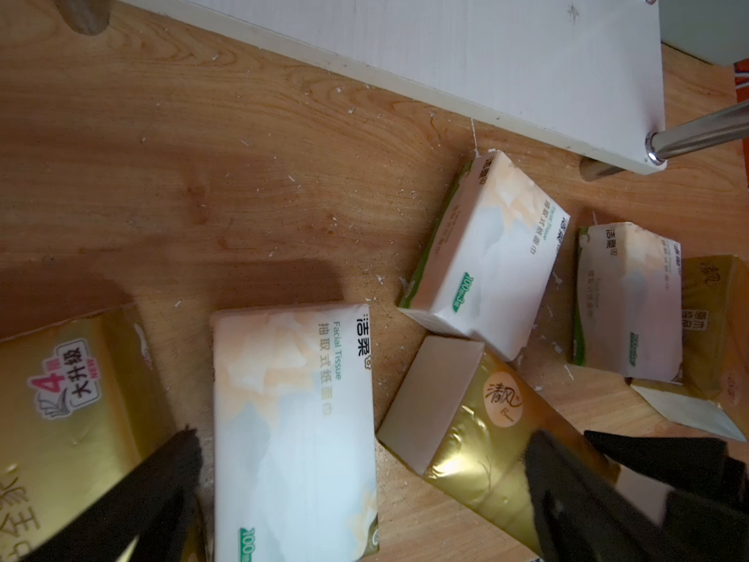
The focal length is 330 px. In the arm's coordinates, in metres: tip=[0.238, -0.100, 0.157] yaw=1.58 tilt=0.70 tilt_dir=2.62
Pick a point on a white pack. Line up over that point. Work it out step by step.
White pack: at (290, 423)
Spot straight below the gripper: (293, 380)
Gap right in the picture ≈ -0.001 m
Gap up in the picture ≈ -0.020 m
Picture right, in the arm's axes = (cos(yaw), sin(yaw)) = (cos(1.58), sin(1.58)) = (-0.009, 1.000)
Picture up, in the arm's axes = (-sin(yaw), cos(yaw)) = (-1.000, -0.009)
Move = gap right × picture right + gap up × picture up = -0.001 × (-0.009, 1.000) + (-0.020) × (-1.000, -0.009) = (0.020, -0.001) m
Goal = tip + move = (0.238, -0.100) + (0.020, -0.001) = (0.258, -0.101) m
Length of the move = √(0.020² + (-0.001)²) = 0.02002 m
Lined up before moving (within 0.02 m)? 0.02002 ≥ 0.02, so no
